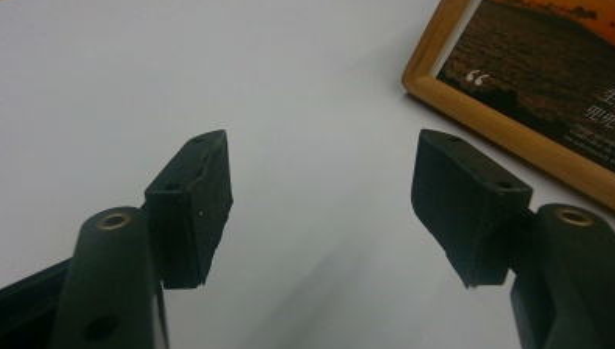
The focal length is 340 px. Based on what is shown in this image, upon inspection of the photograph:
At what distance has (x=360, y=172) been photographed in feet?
0.637

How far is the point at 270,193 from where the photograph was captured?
18.0 cm

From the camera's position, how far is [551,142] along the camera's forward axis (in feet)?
0.651

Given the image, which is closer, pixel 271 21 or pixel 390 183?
pixel 390 183

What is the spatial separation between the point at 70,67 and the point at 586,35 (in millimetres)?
325

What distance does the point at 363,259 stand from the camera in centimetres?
16.1

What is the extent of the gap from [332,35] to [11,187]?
24.2cm

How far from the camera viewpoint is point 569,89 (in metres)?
0.191

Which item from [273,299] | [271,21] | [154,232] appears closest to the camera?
[154,232]

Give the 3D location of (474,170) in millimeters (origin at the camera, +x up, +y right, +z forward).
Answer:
(1, 40, 81)

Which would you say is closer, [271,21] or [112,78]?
[112,78]

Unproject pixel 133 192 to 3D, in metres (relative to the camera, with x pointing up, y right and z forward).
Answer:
(-0.009, -0.091, 0.175)

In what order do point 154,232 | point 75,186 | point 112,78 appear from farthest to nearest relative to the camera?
point 112,78 > point 75,186 > point 154,232

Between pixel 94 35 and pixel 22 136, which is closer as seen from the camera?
pixel 22 136

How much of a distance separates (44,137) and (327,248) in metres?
0.178

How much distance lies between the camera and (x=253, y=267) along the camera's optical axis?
0.507 ft

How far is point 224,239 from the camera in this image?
0.532 ft

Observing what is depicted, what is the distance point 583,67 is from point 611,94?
20mm

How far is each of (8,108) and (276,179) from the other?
179 mm

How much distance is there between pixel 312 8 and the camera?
1.015ft

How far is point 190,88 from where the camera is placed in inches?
9.04

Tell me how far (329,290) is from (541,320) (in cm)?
9.8

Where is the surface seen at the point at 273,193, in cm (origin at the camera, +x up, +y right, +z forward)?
(-1.0, -1.8, 18.0)
